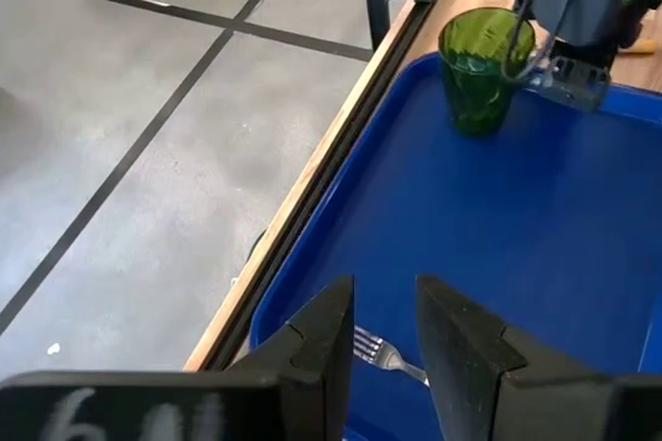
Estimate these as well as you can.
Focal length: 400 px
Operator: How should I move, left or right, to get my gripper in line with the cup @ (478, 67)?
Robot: Right.
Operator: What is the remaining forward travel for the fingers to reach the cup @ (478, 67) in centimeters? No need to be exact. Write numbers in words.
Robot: Thirty-five centimetres.
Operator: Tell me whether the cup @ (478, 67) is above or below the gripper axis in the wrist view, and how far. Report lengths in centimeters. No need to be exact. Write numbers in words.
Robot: Seven centimetres up.
